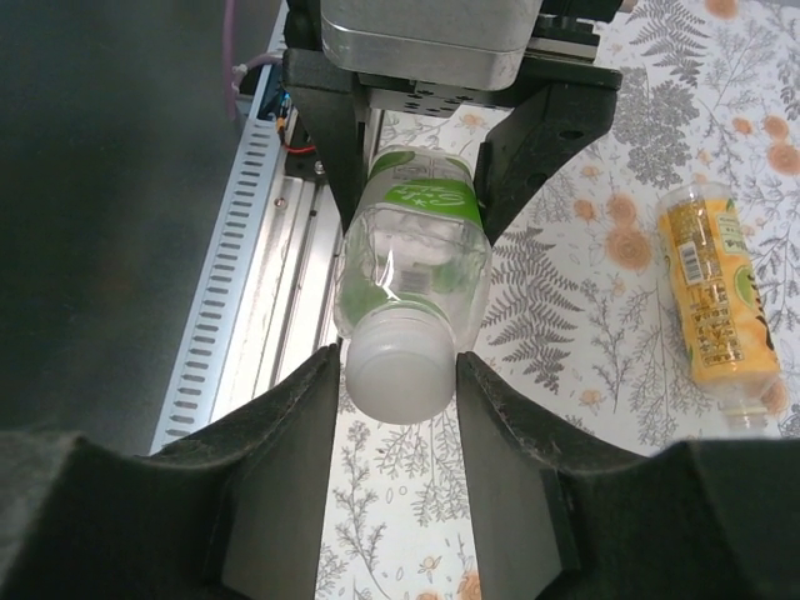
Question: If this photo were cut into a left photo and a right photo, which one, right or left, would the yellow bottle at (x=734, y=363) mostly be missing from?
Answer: left

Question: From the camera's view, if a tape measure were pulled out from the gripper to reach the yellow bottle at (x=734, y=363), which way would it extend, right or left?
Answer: right

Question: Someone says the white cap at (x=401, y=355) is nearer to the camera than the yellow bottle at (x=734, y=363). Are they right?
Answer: yes

